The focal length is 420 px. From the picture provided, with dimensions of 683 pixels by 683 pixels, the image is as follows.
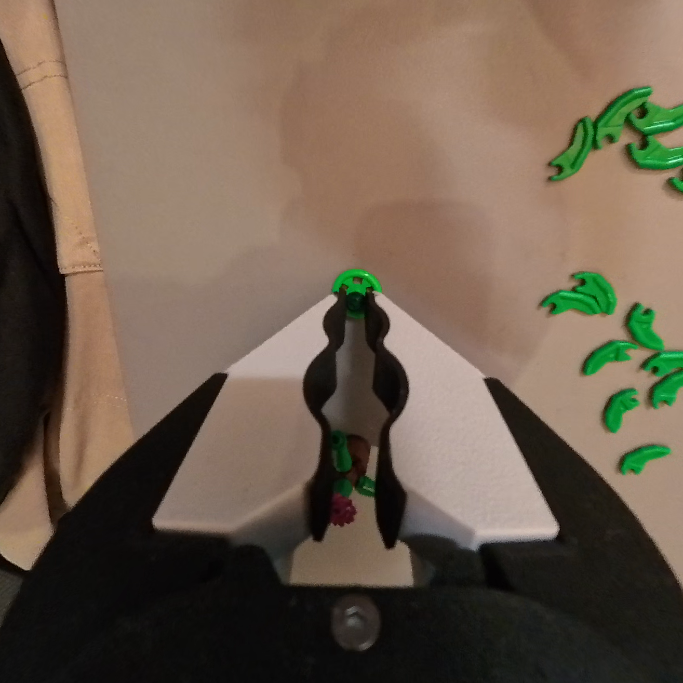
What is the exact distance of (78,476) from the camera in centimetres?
26.7

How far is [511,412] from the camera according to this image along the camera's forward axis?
8.4 centimetres

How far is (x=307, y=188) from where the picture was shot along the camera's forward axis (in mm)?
148

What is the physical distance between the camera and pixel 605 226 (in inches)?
5.25

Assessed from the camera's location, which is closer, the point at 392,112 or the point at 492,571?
the point at 492,571

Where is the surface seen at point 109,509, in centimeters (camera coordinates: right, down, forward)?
(-3.6, 2.6, 6.9)

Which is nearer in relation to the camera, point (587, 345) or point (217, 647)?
point (217, 647)

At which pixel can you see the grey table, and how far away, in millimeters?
(237, 49), 135 millimeters

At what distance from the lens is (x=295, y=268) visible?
0.161 m

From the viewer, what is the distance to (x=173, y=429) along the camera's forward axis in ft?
0.270

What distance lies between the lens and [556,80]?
0.394 feet

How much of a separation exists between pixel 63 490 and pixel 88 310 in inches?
5.35

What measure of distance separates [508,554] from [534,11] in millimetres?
140

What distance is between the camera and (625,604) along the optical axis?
0.055 meters

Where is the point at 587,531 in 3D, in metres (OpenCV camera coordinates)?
(0.038, 0.029, 0.063)

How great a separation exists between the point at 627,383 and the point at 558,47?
0.381ft

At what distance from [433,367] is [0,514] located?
0.302m
